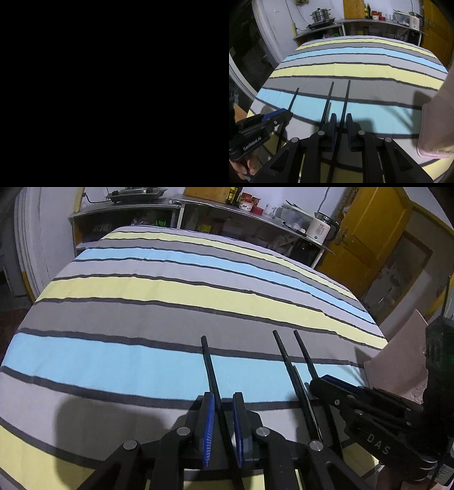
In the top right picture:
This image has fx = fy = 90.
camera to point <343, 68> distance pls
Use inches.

7.6 inches.

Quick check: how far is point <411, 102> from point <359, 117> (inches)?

3.9 inches.

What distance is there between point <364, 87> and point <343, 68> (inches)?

2.9 inches.

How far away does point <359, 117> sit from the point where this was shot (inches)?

4.8 inches.

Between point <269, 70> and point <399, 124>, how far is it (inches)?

125.5 inches.

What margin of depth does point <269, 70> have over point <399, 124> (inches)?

75.9 inches.

